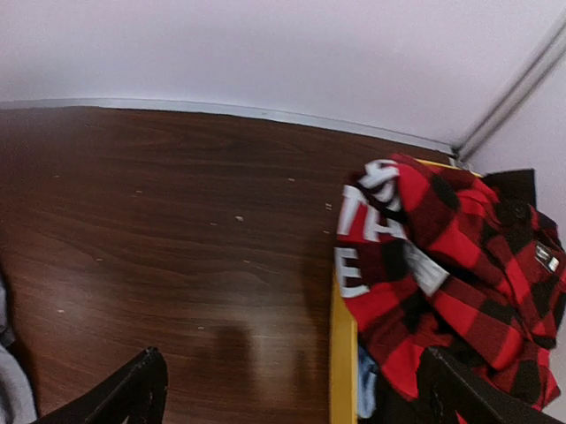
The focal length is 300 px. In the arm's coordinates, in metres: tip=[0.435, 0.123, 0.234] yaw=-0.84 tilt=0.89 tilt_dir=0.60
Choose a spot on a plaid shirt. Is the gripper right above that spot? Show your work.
Plaid shirt: at (442, 257)
Where the gripper would land: (259, 356)
Error right in the picture: about 0.125 m
Error up in the picture: about 0.065 m
Picture right, in the arm's axes = (cos(yaw), sin(yaw)) = (cos(-0.84), sin(-0.84)) = (0.667, -0.745)
Picture up, in the arm's axes = (-sin(yaw), cos(yaw)) = (0.745, 0.667)
Move = error right * picture right + error up * picture up = 0.125 * (0.667, -0.745) + 0.065 * (0.745, 0.667) = (0.132, -0.050) m
Goal = tip + move = (0.435, 0.123) + (0.132, -0.050) = (0.567, 0.073) m
Length of the move = sqrt(0.132^2 + (-0.050)^2) = 0.141 m
Lined up (within 0.02 m)? 0.141 >= 0.02, so no
